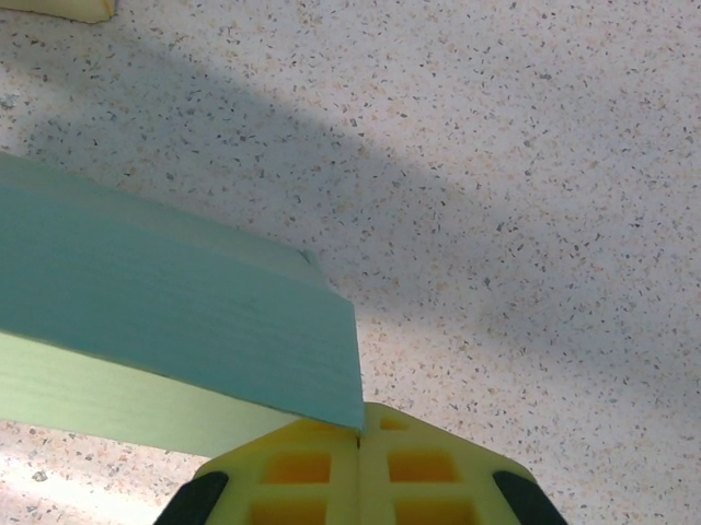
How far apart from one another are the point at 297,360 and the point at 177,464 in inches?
6.12

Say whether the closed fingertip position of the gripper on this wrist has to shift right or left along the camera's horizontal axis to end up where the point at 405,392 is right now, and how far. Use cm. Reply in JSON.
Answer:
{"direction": "right", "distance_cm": 2.6}

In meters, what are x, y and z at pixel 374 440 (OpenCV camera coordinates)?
(0.004, 0.030, 0.073)

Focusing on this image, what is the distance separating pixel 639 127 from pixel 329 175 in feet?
0.633

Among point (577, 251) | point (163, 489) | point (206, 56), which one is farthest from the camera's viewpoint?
point (577, 251)

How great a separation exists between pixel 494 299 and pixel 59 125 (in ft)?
0.777

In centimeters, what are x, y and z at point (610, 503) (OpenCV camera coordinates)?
(14.1, 12.9, 23.1)

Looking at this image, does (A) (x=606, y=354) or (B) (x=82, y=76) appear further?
(A) (x=606, y=354)

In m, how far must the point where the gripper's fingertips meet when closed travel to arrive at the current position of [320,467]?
0.023

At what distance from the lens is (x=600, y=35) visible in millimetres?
260

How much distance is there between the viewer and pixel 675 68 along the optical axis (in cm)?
26.6

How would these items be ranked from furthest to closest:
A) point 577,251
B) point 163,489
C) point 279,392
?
point 577,251 → point 163,489 → point 279,392

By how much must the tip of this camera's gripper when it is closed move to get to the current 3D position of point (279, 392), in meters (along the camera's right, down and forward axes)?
(-0.014, -0.013, -0.018)

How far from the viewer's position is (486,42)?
0.809 feet

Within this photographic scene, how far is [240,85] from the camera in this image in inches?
8.72

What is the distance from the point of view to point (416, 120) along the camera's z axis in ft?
0.771

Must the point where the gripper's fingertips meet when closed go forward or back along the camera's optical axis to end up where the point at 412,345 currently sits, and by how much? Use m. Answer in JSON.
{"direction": "forward", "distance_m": 0.129}

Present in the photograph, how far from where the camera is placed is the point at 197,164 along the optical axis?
21.4 cm

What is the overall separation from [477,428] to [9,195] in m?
0.217

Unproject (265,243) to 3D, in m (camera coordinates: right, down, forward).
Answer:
(-0.041, -0.011, 0.205)

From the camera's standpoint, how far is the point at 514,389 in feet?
0.751

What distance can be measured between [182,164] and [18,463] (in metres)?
0.154

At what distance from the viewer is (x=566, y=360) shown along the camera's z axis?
23.5 centimetres

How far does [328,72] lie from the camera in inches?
9.04

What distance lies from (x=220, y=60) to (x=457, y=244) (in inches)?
6.20

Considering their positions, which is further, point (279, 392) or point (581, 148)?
point (581, 148)

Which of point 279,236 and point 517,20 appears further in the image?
point 517,20
